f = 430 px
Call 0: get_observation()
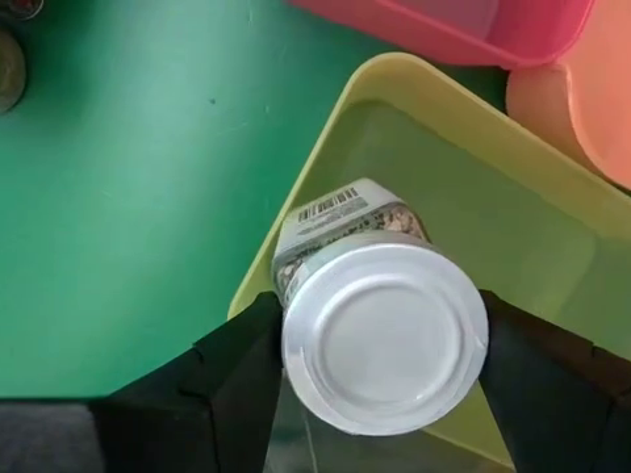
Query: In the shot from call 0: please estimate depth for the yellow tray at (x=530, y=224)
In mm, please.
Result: Roughly 233mm.
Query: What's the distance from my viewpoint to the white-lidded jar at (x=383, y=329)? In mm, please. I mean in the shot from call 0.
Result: It's roughly 91mm from the lens.
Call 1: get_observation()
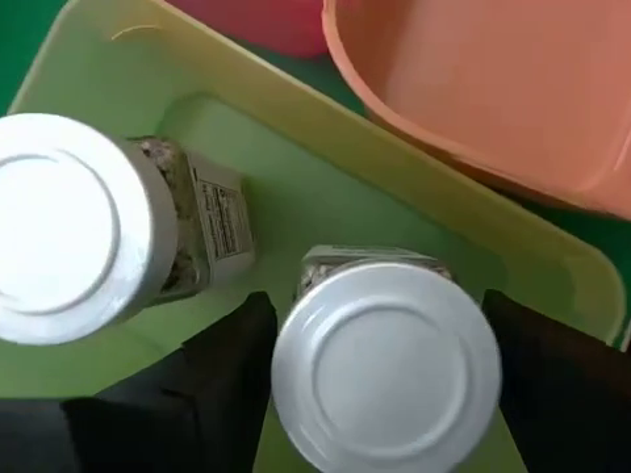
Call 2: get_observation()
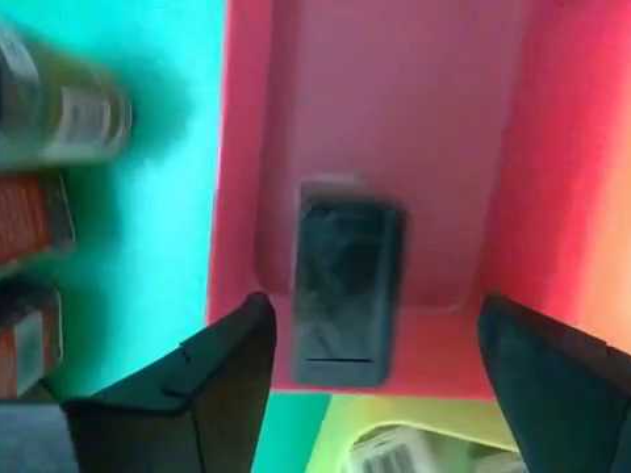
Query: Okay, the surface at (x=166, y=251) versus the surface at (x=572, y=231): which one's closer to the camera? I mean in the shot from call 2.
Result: The surface at (x=572, y=231) is the nearer one.
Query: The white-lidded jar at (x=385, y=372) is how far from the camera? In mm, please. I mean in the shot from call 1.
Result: About 77mm.
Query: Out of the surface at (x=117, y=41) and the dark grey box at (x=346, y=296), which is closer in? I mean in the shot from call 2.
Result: The dark grey box at (x=346, y=296).
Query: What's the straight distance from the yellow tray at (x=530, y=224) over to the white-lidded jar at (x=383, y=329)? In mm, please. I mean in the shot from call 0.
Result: Close to 180mm.
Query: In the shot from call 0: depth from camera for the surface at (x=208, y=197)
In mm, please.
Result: Depth: 221mm.
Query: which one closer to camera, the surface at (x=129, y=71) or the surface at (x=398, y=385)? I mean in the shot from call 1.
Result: The surface at (x=398, y=385), it seems.
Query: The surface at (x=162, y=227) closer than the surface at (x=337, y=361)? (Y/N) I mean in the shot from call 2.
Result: N
